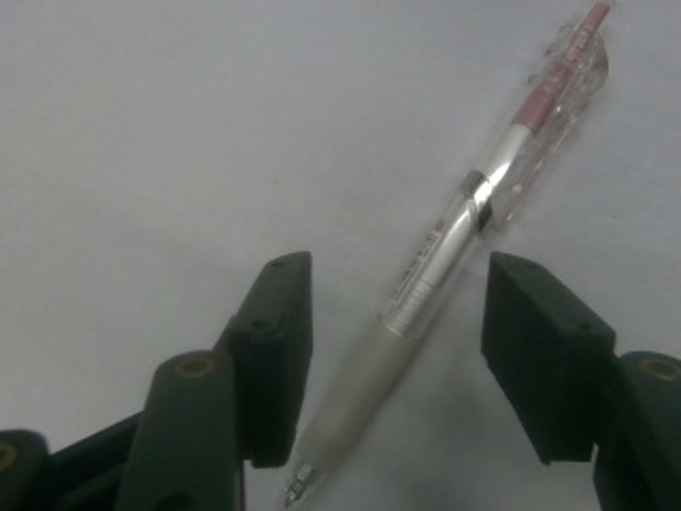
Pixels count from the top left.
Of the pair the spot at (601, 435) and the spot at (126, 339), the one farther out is the spot at (126, 339).
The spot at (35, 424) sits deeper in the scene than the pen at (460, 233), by 0.9 in.
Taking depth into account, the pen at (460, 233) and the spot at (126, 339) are 3.8 in apart.
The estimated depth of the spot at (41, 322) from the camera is 5.4 in.
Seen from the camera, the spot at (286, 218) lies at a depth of 5.0 in.
